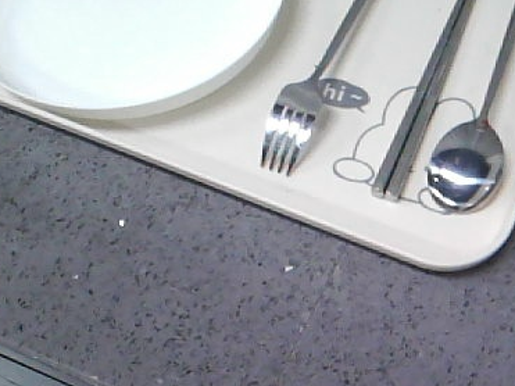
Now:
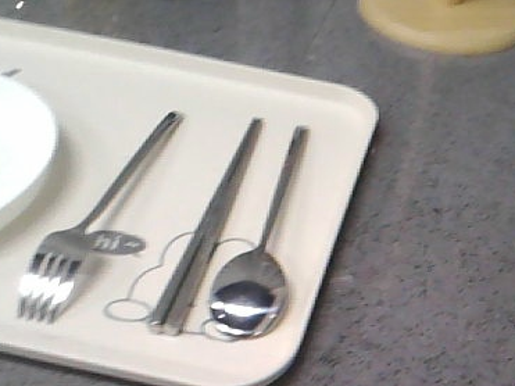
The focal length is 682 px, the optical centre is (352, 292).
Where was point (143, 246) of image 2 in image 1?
[367, 99]
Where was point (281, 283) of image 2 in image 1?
[497, 152]
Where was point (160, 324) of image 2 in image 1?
[382, 190]
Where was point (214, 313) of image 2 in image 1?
[431, 181]
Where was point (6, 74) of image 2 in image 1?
out of view
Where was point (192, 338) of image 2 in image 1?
[410, 205]
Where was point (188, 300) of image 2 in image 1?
[407, 165]
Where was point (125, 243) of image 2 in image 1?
[350, 95]
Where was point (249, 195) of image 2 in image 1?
[474, 45]
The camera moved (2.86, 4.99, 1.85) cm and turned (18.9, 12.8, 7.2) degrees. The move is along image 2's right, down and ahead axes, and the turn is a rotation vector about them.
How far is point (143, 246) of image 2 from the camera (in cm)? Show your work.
Match in image 1: (367, 99)
Lens distortion: small
Corrected for the turn = (367, 99) rotated by (-18.9, -12.8, -7.2) degrees = (204, 337)
Parallax in y = 337 - 246 = 91 px
Pixels from centre = 337 - 292 = 45 px
Depth = (focal length * move down - pixels from centre * move ahead) / parallax = (682 * 4.99 - 45 * 1.85) / 91 = (3403.18 - 83.25) / 91 = 3319.93 / 91 = 36.5 cm
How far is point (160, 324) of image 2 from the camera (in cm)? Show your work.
Match in image 1: (382, 190)
Lens distortion: small
Corrected for the turn = (382, 190) rotated by (-18.9, -12.8, -7.2) degrees = (228, 425)
Parallax in y = 425 - 324 = 101 px
Pixels from centre = 425 - 292 = 133 px
Depth = (focal length * move down - pixels from centre * move ahead) / parallax = (682 * 4.99 - 133 * 1.85) / 101 = (3403.18 - 246.05) / 101 = 3157.13 / 101 = 31.3 cm
